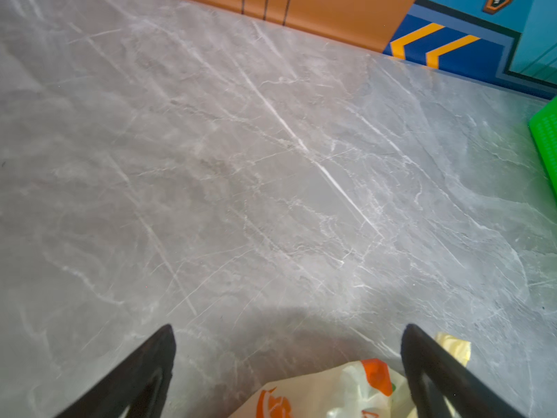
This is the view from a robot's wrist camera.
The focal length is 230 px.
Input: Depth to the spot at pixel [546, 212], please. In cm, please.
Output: approximately 38.7 centimetres
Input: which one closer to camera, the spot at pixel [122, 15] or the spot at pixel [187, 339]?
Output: the spot at pixel [187, 339]
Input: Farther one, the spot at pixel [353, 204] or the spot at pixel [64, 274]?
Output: the spot at pixel [353, 204]
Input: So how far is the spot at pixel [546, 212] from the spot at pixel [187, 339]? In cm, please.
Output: approximately 58.8 centimetres
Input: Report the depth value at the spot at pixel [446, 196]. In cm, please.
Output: approximately 34.9 centimetres
